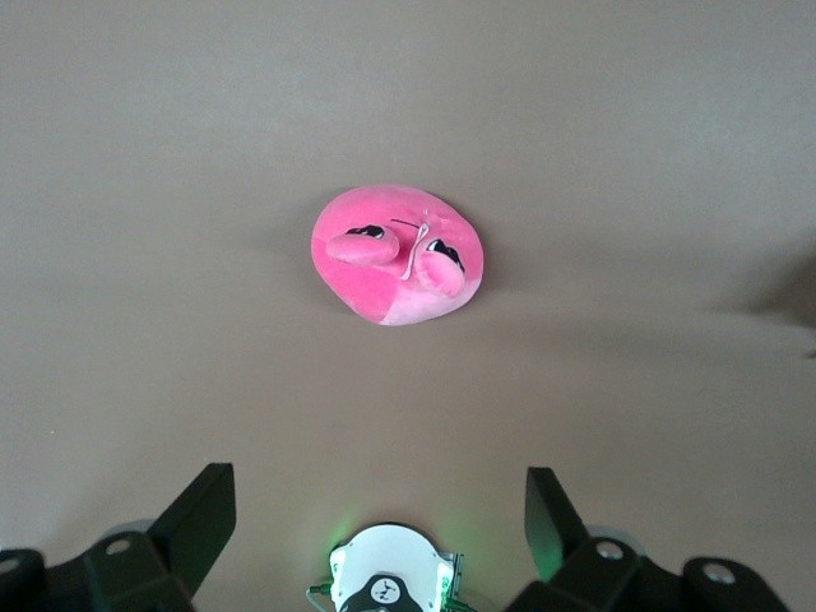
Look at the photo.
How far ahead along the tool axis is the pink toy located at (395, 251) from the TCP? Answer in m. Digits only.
0.28
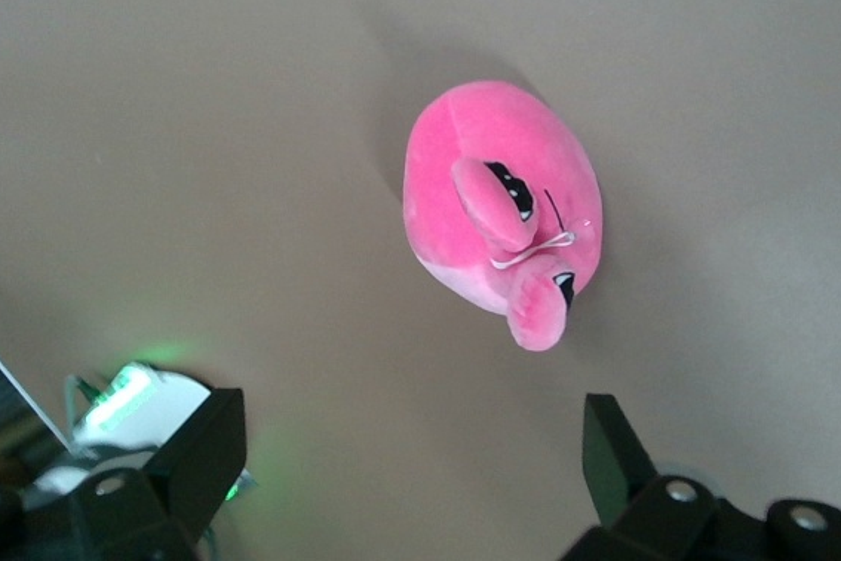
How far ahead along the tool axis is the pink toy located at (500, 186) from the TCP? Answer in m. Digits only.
0.18
